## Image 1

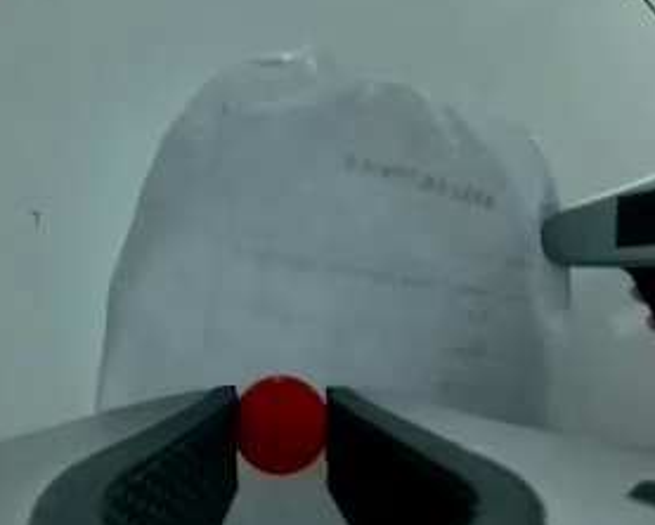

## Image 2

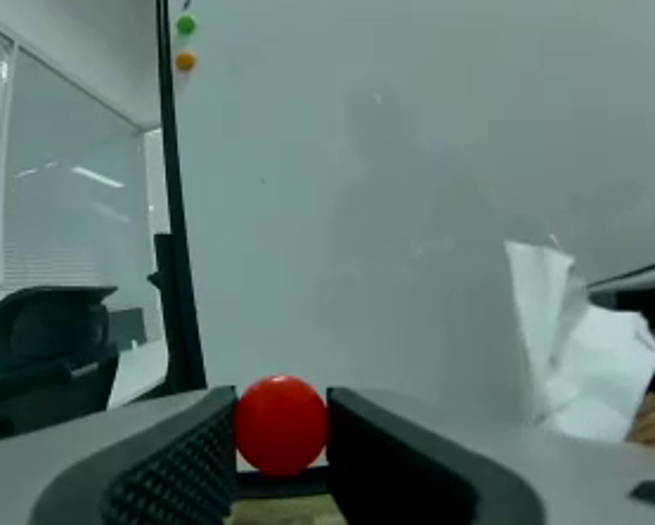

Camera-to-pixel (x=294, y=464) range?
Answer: 10.8 cm from the camera.
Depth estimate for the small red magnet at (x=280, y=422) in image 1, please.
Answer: Estimated at 10.1 cm.
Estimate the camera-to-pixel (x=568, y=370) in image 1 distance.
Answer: Maybe 18.7 cm.
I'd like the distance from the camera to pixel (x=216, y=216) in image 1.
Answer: Estimated at 13.7 cm.
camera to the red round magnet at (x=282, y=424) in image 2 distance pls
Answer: Depth: 10.7 cm.
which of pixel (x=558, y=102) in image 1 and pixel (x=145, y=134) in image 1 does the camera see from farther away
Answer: Probably pixel (x=558, y=102) in image 1.
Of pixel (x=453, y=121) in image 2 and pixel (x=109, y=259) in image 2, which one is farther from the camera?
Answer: Pixel (x=109, y=259) in image 2 is deeper.
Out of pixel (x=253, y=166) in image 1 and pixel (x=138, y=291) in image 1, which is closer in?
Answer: Pixel (x=138, y=291) in image 1 is closer.
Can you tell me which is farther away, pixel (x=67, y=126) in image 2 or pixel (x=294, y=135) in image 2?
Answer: Farther: pixel (x=67, y=126) in image 2
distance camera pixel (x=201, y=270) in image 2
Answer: The depth is 42.4 cm.
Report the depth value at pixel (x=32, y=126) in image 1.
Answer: Roughly 13.1 cm from the viewpoint.
